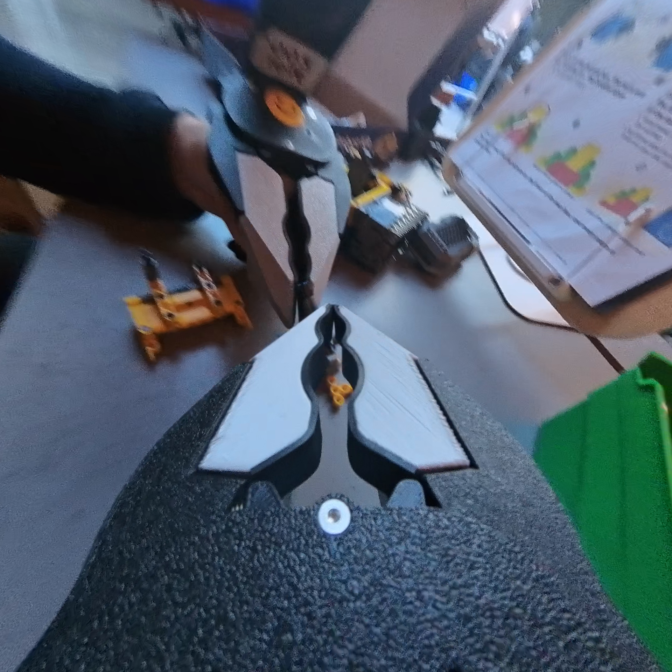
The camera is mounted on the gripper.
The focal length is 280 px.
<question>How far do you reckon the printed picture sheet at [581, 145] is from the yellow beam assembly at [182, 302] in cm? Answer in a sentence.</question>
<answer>My estimate is 42.2 cm.</answer>
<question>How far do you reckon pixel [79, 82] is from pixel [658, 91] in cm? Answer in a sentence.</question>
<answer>My estimate is 50.3 cm.</answer>
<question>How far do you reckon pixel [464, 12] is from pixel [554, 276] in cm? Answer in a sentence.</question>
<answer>My estimate is 46.8 cm.</answer>
